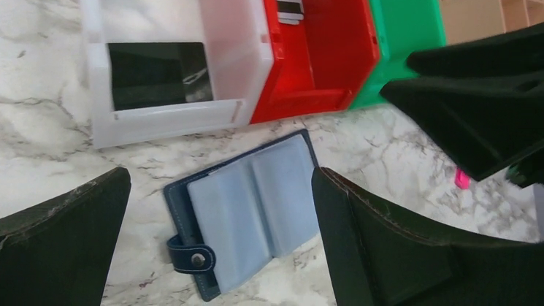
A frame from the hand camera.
How far ahead, along the approach direction, is the white bin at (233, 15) from the gripper fingers?
Options: 30 centimetres | 58 centimetres | 15 centimetres
15 centimetres

